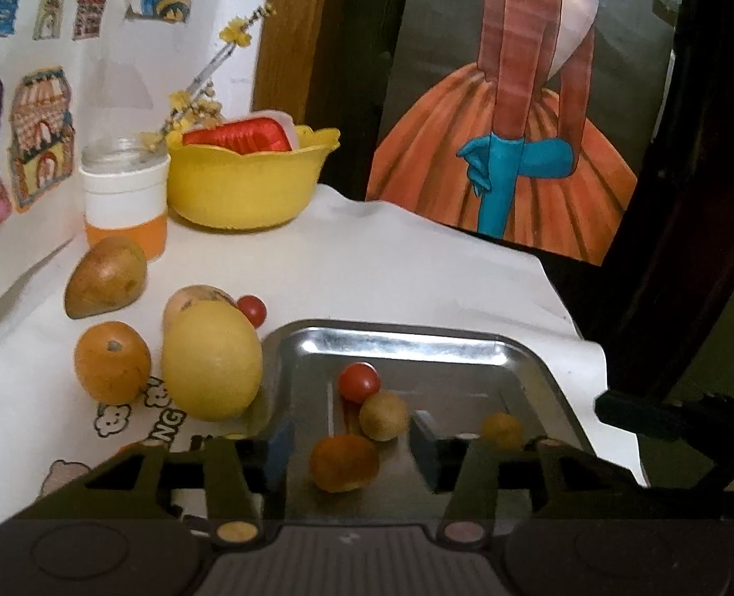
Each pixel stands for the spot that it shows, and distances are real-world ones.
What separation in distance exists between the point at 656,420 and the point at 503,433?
87 millimetres

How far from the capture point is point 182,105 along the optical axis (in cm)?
27.6

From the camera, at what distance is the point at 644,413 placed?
0.146 meters

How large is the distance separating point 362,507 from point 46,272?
300 mm

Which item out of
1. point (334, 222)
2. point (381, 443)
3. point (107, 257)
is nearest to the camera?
point (381, 443)

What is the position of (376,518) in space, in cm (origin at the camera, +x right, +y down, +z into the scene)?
(0.5, 10.6, 16.5)

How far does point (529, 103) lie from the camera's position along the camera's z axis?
0.647 meters

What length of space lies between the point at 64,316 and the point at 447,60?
71.0 centimetres

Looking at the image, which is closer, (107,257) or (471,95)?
(107,257)

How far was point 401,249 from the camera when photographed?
0.430 metres

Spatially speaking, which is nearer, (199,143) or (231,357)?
(231,357)

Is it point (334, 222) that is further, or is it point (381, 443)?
point (334, 222)

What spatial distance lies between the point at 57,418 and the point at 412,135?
2.331 ft

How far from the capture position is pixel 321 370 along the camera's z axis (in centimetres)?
24.4

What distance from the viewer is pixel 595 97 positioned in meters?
0.624

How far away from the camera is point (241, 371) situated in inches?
7.05

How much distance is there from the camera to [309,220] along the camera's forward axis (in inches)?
17.73

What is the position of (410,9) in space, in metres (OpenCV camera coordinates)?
(0.085, -0.531, 0.563)

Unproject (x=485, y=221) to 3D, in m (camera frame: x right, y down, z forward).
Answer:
(0.252, -0.165, 0.788)

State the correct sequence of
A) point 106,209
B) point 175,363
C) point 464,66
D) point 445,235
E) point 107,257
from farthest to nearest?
point 464,66, point 445,235, point 106,209, point 107,257, point 175,363

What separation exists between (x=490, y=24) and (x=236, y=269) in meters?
0.650

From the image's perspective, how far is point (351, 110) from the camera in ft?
2.224

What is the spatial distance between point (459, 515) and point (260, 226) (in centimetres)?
36.4
